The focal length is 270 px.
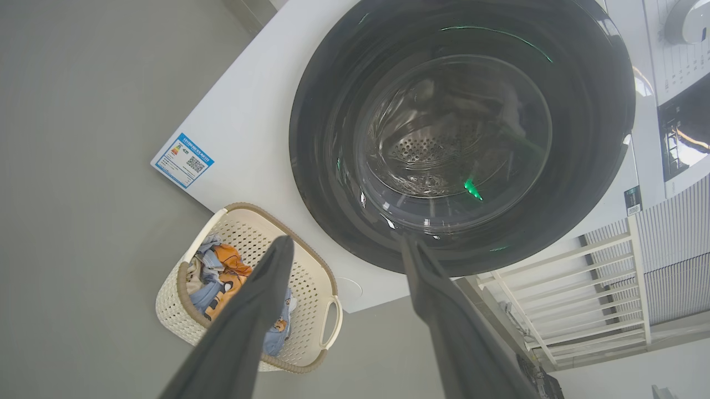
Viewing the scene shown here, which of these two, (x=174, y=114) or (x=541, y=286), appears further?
(x=541, y=286)

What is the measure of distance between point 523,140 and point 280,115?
1.235 ft

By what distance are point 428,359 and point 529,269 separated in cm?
97.1

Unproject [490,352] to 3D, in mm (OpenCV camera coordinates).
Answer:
(33, 37, 64)

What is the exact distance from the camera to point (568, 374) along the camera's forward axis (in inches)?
84.56

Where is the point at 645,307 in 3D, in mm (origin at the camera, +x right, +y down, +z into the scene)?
(1852, 709, 1633)

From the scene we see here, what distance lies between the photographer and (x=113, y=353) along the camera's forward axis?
35.9 cm

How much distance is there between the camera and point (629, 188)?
0.435 metres

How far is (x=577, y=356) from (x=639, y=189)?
2515 millimetres

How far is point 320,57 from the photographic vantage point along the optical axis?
13.23 inches

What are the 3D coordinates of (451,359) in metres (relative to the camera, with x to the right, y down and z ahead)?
(0.025, 0.042, 0.069)

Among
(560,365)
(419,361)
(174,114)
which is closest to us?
(174,114)

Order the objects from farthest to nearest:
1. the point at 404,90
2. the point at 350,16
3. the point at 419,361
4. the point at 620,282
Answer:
the point at 620,282, the point at 419,361, the point at 404,90, the point at 350,16

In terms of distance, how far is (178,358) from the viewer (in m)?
0.417

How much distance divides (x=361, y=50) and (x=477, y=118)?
0.726ft

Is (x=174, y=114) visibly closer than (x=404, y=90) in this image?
No

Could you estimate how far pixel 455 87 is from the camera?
0.405m

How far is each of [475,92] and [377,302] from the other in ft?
1.738

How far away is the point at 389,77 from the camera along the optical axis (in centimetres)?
37.2

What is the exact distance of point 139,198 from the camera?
18.95 inches

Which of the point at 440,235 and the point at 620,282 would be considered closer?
the point at 440,235

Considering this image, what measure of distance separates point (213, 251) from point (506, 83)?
1.733 feet

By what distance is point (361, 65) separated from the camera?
1.113ft
